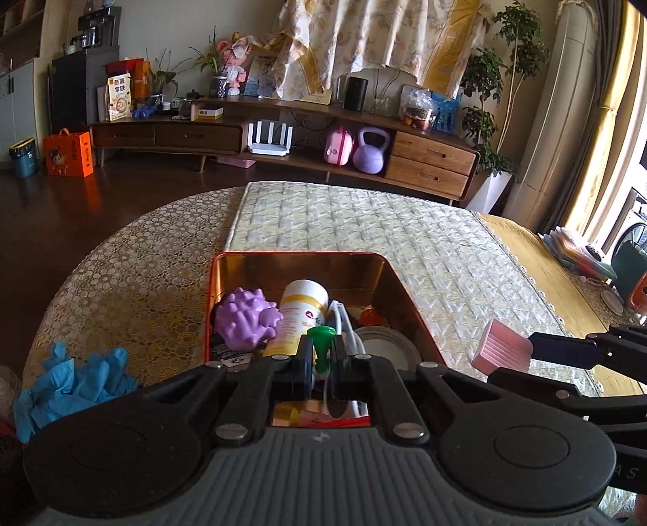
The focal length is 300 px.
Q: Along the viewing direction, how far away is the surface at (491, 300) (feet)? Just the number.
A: 1.3
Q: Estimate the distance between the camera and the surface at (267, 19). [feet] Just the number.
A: 4.4
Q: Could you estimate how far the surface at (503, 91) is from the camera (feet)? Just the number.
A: 4.4
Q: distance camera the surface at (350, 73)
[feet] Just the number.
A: 5.0
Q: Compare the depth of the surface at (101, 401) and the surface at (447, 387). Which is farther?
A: surface at (101, 401)
